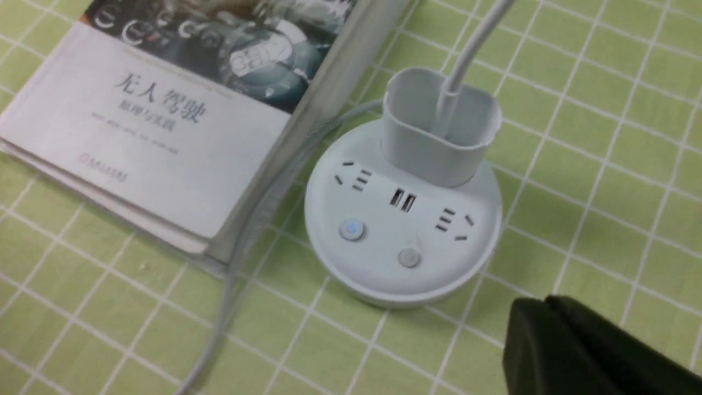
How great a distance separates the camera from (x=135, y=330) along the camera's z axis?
34.2 centimetres

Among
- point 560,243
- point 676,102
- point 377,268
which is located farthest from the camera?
point 676,102

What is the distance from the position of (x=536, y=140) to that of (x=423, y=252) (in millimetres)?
138

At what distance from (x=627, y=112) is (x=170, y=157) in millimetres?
345

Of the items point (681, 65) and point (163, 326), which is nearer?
point (163, 326)

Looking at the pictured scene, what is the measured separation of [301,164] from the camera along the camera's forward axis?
1.252 ft

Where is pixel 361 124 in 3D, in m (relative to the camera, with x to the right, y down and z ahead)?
(0.000, -0.065, 0.393)

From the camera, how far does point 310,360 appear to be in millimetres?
333

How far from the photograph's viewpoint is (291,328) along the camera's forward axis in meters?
0.341

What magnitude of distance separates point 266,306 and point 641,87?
33.6 centimetres

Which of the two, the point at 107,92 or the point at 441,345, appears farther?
the point at 107,92

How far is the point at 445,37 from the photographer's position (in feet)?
1.376

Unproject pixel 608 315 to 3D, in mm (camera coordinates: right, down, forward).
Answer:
(168, 74, 340)

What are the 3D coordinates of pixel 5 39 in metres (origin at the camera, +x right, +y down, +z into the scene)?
(-0.307, -0.145, 0.429)

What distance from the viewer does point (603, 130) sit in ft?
1.266

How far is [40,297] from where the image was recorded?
0.351 m

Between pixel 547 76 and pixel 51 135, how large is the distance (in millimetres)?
377

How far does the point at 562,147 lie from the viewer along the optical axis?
0.382m

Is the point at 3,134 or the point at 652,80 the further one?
the point at 652,80

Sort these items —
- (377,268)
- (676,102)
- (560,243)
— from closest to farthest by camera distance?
(377,268) → (560,243) → (676,102)

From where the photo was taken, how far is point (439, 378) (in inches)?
12.94

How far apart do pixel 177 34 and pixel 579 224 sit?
330 millimetres

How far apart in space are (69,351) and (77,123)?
6.27 inches
